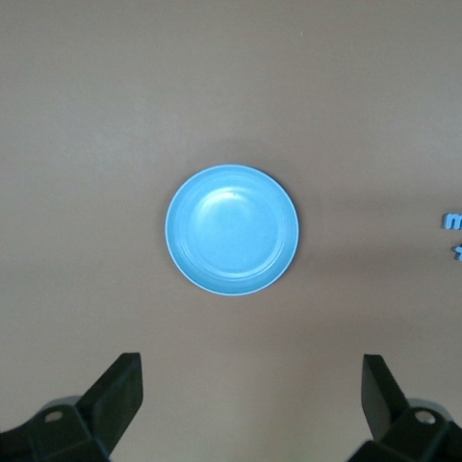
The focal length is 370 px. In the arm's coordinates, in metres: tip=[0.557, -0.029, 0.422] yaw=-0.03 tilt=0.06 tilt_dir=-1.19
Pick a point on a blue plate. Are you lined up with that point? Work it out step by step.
Blue plate: at (230, 220)
Where the gripper would land: (262, 237)
Gap right in the image ≈ -0.049 m
Gap up in the image ≈ 0.027 m
Image right, in the arm's axes = (cos(yaw), sin(yaw)) = (cos(-0.03), sin(-0.03)) = (1.000, -0.030)
Image up, in the arm's axes = (-sin(yaw), cos(yaw)) = (0.030, 1.000)
Move = gap right × image right + gap up × image up = -0.049 × (1.000, -0.030) + 0.027 × (0.030, 1.000) = (-0.048, 0.028) m
New position = tip + move = (0.557, -0.029) + (-0.048, 0.028) = (0.509, -0.001) m
Distance to move = √((-0.048)² + 0.028²) = 0.056 m
Lined up (within 0.02 m)? 0.056 ≥ 0.02, so no
